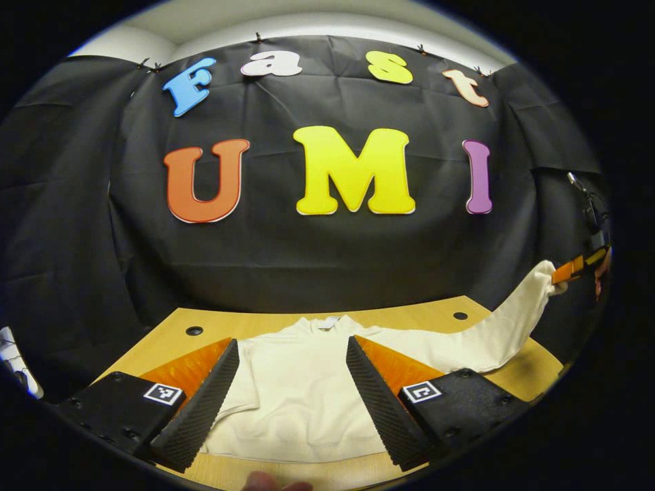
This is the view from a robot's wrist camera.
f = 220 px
### Let me know the depth of the bench near 435,314. Roughly is fine. Say it as you would aloud.
Sixty-two centimetres.

### Camera-wise, the point at 451,263 or the point at 165,257, which is closer?
The point at 165,257.

### What's the z-distance of the point at 308,246 from the camera? Roughly is fine. Say it as you would aloud.
Sixty-two centimetres.

### does the camera sit more than 99 centimetres from the point at 161,298
Return a boolean.
False

### Checking: how far is the point at 192,224 from my camera right now? Roughly is fine. Say it as you would aloud.
Fifty-eight centimetres.

### what is distance of the point at 244,356 to the camera
Roughly is fine. Say it as you would aloud.
Forty centimetres.

### the depth at the point at 286,97? Roughly is fine. Say it as you would aloud.
Fifty-four centimetres.

### For the log: distance between the bench near 435,314 and the point at 165,257? Roughly is fine. Say it as you would aloud.
Ninety-two centimetres.

